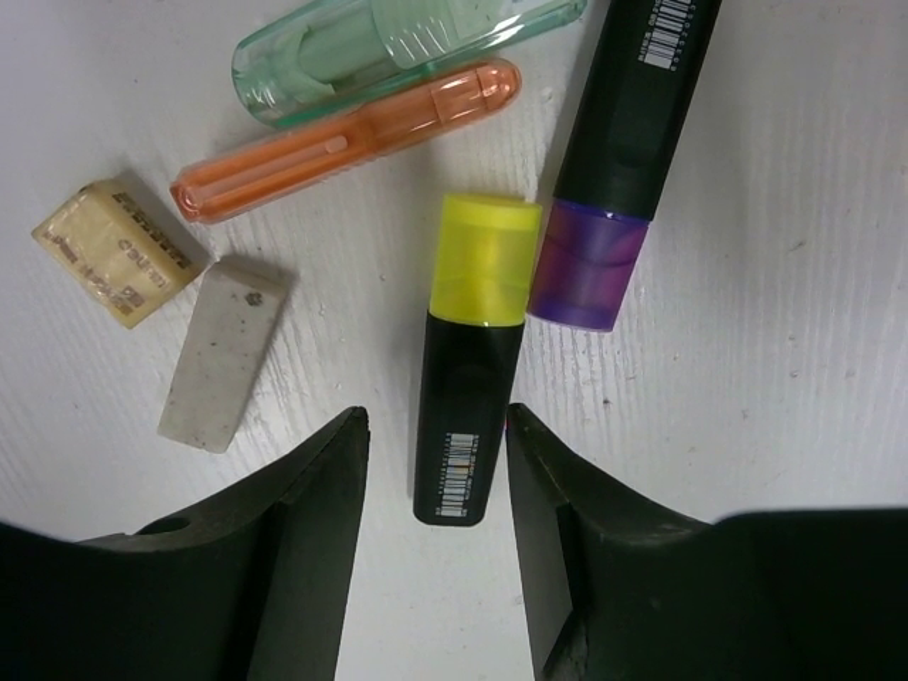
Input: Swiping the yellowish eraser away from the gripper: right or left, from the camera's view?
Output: left
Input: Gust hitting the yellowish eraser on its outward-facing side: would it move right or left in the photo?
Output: right
